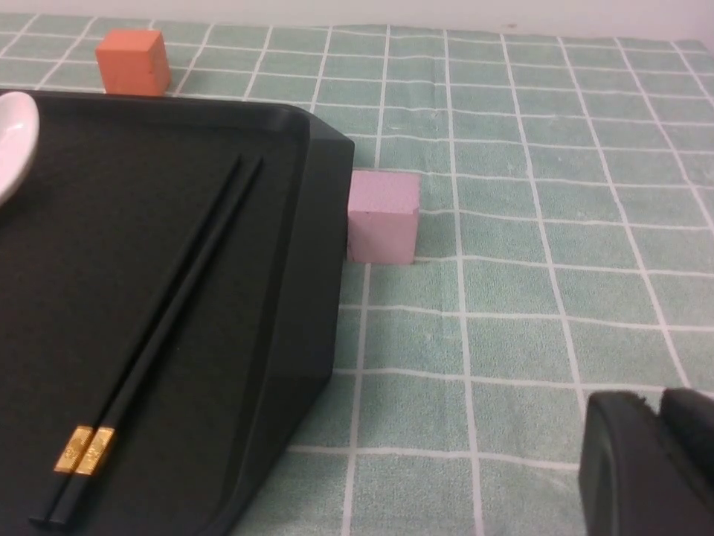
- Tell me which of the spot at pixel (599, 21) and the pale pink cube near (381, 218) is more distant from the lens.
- the spot at pixel (599, 21)
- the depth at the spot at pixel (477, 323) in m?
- 0.32m
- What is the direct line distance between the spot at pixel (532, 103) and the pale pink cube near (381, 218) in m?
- 0.21m
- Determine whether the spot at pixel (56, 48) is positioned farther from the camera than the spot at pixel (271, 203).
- yep
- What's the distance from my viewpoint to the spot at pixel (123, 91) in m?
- 0.46m
